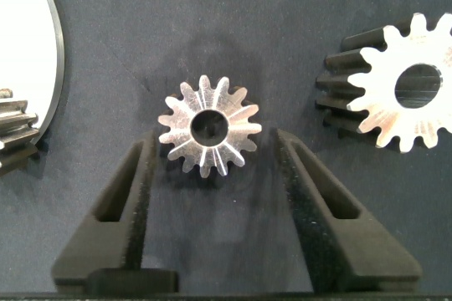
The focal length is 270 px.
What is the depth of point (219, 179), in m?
0.14
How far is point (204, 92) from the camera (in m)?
0.10
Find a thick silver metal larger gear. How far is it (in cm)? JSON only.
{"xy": [208, 103], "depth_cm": 10.6}
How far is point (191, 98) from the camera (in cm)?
10.6
